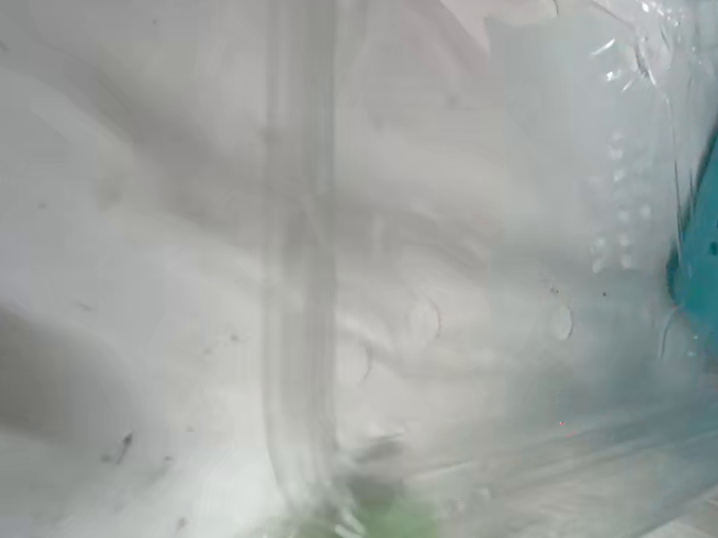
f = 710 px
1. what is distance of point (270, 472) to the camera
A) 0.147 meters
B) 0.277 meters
A)
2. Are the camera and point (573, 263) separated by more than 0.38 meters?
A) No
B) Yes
A)
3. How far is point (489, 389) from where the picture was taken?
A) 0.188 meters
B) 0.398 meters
A)
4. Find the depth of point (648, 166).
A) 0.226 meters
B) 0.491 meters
A)
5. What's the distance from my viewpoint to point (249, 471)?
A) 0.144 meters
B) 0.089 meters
A)
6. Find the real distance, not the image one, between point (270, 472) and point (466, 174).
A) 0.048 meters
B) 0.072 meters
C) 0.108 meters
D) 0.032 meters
B)
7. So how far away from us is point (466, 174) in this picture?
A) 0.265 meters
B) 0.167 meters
B)
